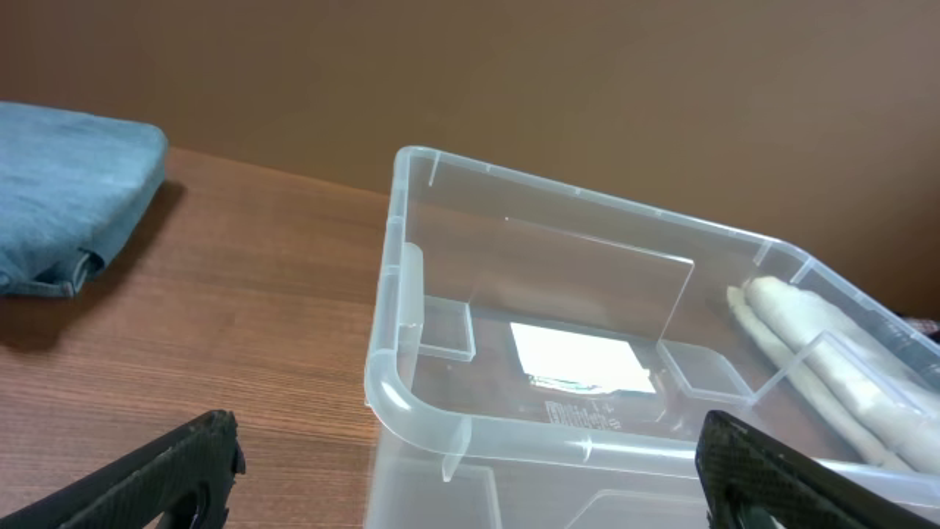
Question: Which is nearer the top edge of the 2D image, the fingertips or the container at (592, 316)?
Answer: The container at (592, 316) is nearer the top of the 2D image than the fingertips.

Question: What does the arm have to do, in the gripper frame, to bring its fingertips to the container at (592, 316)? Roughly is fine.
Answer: Move 12 centimetres to the right, 18 centimetres down and 32 centimetres forward.

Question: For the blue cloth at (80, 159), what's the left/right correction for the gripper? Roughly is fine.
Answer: Approximately 32 centimetres to the left.

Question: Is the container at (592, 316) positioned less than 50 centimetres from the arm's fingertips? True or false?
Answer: true

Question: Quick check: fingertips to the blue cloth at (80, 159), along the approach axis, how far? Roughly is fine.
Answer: 31 centimetres forward.

